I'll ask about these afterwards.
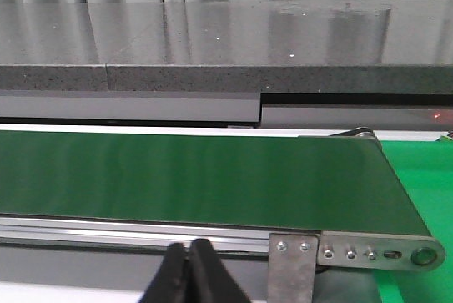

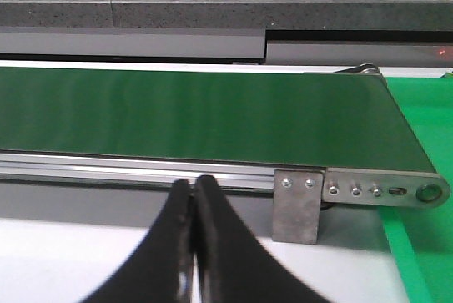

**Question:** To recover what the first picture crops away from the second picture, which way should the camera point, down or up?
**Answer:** down

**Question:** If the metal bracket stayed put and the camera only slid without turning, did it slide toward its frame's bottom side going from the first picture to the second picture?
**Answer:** yes

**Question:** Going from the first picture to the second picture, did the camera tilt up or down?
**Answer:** down

